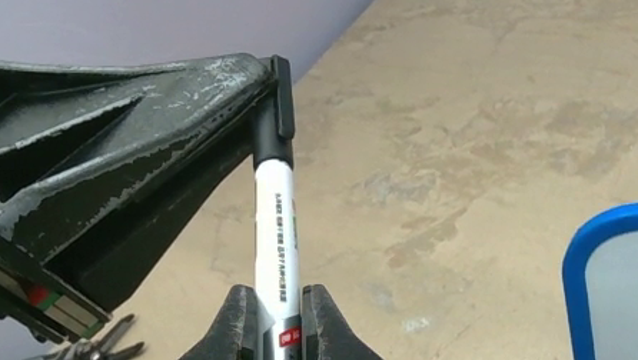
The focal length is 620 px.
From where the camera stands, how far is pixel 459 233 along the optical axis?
46.8 centimetres

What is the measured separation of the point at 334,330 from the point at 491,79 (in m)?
0.52

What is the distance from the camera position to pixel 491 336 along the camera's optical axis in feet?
1.29

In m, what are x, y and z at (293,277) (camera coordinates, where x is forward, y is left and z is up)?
(0.140, 0.006, -0.022)

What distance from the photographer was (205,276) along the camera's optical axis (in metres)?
0.56

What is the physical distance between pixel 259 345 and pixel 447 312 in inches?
12.62

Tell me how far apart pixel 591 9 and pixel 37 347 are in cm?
62.5

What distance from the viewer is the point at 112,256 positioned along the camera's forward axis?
0.17 metres

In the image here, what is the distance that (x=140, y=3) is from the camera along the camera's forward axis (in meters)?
0.62

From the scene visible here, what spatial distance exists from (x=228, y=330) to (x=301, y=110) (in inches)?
23.56

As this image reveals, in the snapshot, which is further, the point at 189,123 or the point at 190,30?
the point at 190,30

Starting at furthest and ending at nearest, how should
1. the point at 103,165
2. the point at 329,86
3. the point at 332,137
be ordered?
the point at 329,86 → the point at 332,137 → the point at 103,165

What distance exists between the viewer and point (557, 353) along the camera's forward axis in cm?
36.6

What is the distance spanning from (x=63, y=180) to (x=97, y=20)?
48.9cm

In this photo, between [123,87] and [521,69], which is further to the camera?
[521,69]

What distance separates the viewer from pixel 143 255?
0.18 metres

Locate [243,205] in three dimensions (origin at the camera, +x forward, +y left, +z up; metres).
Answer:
(0.614, 0.075, -0.025)

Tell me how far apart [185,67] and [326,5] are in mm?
646

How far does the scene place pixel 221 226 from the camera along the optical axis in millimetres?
602

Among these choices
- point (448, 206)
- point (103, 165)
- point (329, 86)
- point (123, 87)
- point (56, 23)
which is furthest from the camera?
point (329, 86)

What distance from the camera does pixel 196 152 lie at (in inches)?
6.79

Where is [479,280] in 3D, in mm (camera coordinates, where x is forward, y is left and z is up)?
(428, -110, -70)

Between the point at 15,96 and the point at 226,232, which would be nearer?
the point at 15,96
